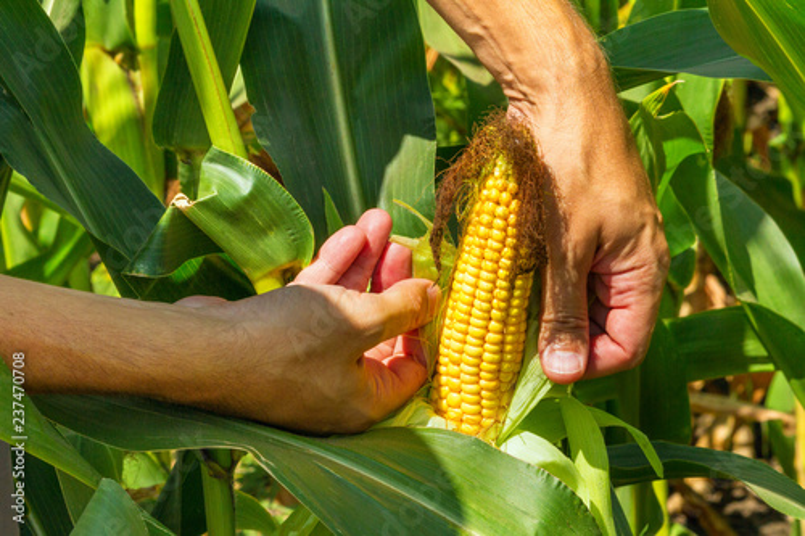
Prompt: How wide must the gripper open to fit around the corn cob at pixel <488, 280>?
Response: 40 mm.

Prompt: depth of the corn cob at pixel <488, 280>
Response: 607 mm.

